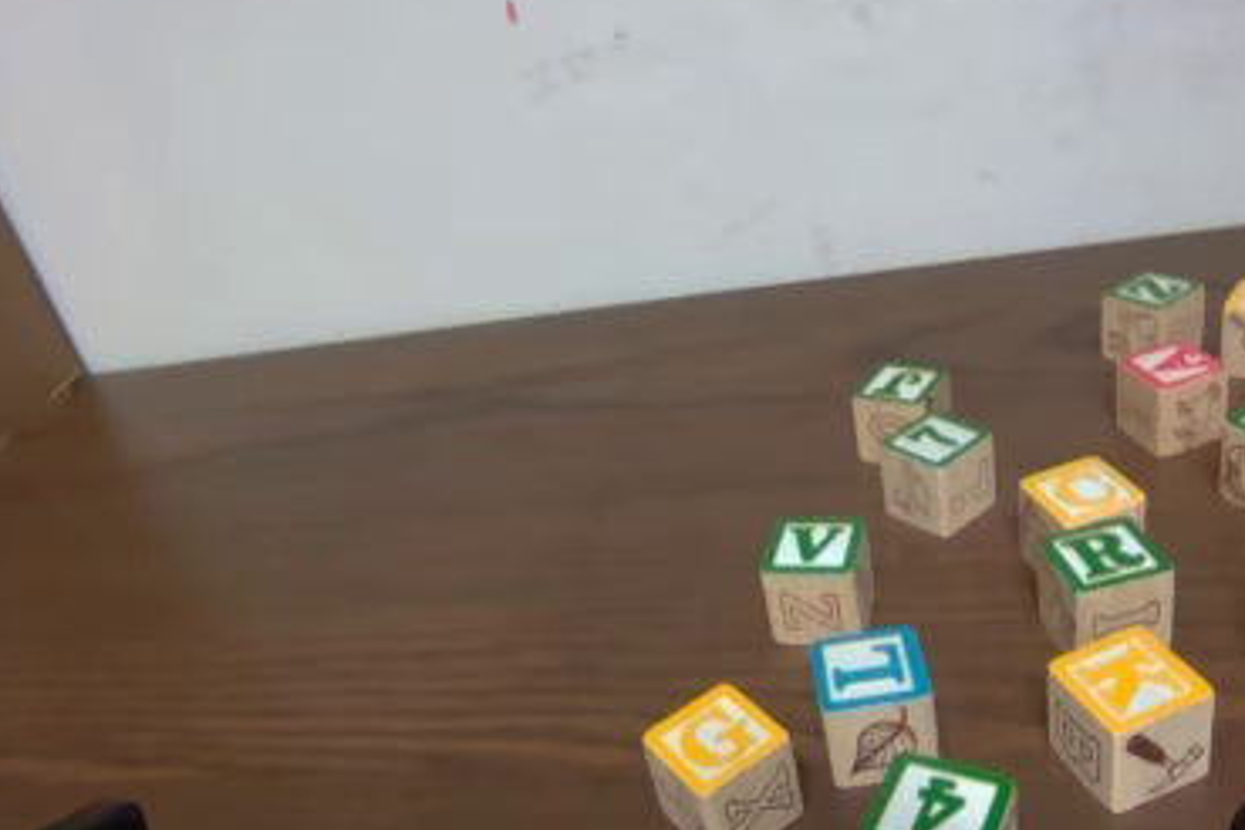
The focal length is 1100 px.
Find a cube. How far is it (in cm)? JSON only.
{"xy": [1128, 693], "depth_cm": 27.6}
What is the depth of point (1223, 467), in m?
0.373
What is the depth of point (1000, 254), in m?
0.592
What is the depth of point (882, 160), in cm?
57.4
